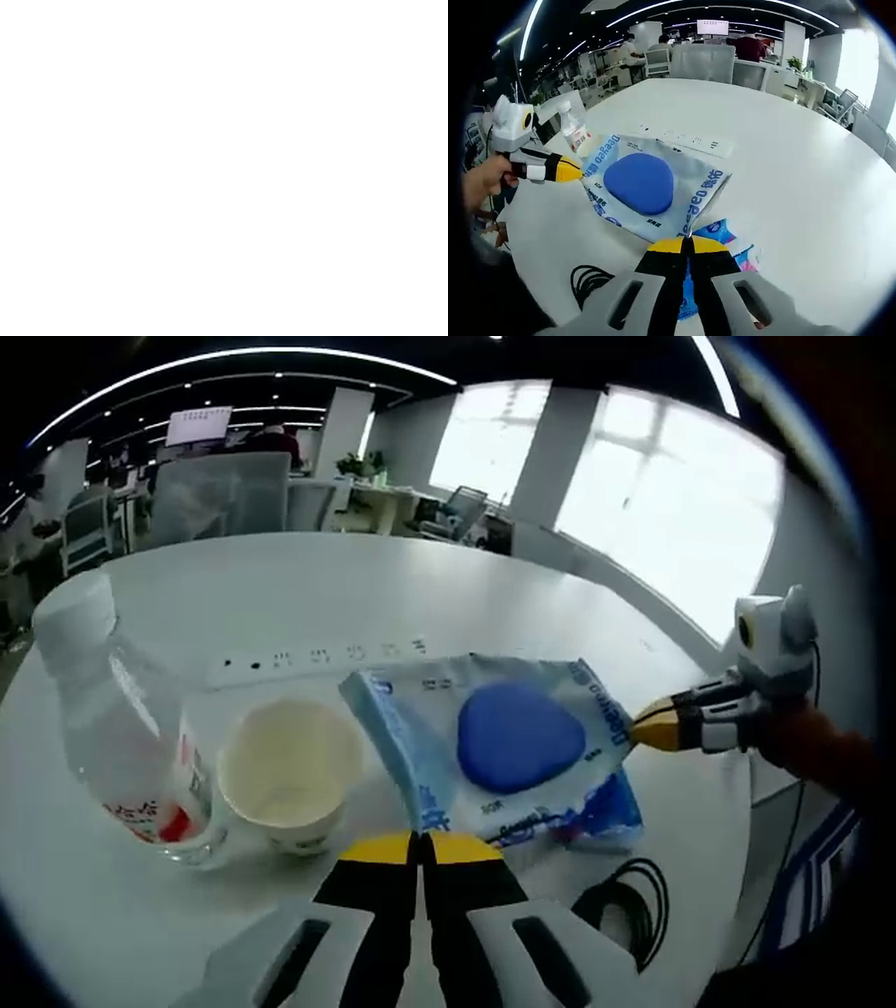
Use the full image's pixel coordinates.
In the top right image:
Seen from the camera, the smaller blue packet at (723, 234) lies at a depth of 0.181 m.
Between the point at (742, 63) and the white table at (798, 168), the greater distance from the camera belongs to the point at (742, 63).
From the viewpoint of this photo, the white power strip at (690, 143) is 0.355 m away.
